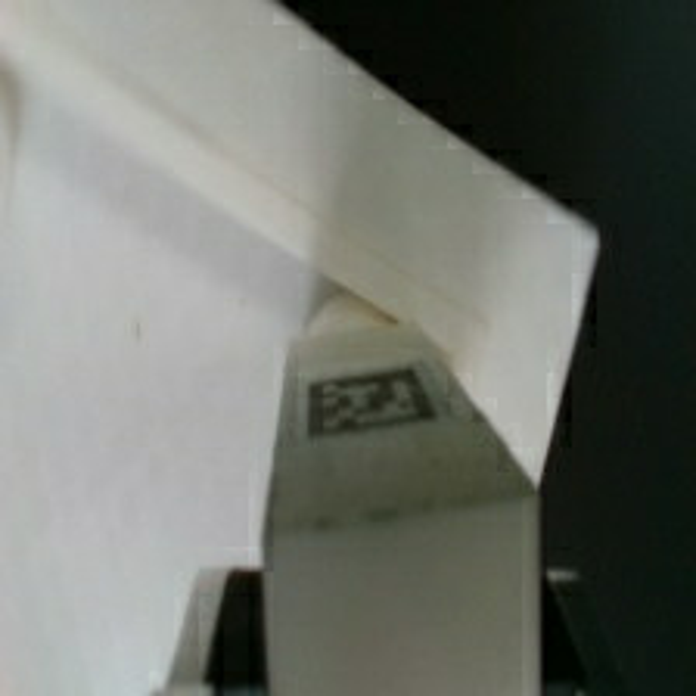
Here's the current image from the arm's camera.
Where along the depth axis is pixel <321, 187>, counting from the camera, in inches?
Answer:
4.3 inches
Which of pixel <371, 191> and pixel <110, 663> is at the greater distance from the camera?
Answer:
Pixel <110, 663>
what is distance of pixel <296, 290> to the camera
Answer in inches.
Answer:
5.4 inches
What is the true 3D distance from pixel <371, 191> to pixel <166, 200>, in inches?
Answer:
2.3 inches
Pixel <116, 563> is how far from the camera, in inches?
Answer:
5.7 inches
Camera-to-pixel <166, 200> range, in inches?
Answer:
5.2 inches
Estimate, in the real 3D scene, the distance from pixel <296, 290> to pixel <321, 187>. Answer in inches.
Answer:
1.2 inches
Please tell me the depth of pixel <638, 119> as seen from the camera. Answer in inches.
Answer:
5.4 inches
